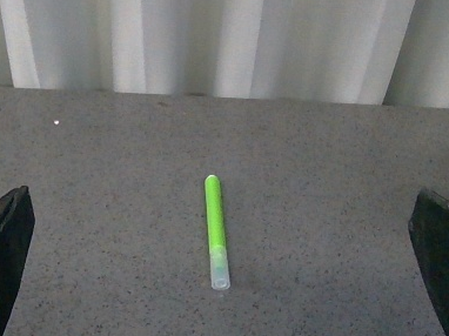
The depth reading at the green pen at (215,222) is 17.7 inches.
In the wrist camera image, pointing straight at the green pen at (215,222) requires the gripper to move down.
